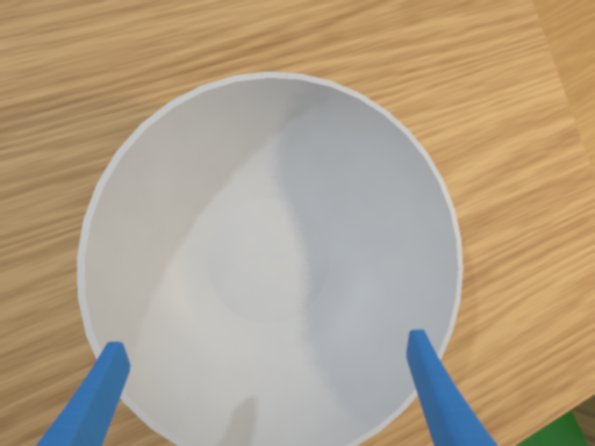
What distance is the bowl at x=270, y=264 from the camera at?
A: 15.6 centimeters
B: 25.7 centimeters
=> B
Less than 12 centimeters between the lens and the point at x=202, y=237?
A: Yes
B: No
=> B
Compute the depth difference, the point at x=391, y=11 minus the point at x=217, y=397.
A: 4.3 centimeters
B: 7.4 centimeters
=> B
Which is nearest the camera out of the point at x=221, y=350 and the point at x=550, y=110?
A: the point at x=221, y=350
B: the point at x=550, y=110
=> A
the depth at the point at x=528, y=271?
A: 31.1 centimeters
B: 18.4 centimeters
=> A
